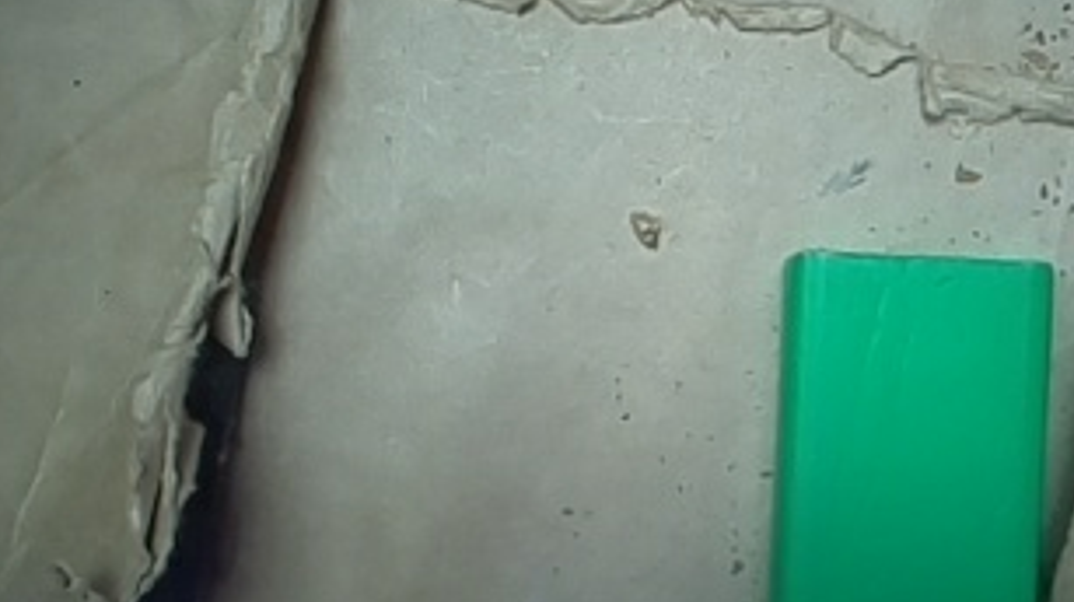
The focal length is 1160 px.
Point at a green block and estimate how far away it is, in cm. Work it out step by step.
Location: (914, 369)
Edge pixels: (777, 520), (1039, 533)
Size in pixels = √((1039 - 777)² + (533 - 520)²) = 262 px
Physical size ≈ 2.9 cm
Distance = focal length · physical size / size in pixels = 1160 · 2.9 / 262 = 12.8 cm
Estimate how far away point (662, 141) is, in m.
0.137
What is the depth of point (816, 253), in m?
0.129
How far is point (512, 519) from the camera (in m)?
0.137
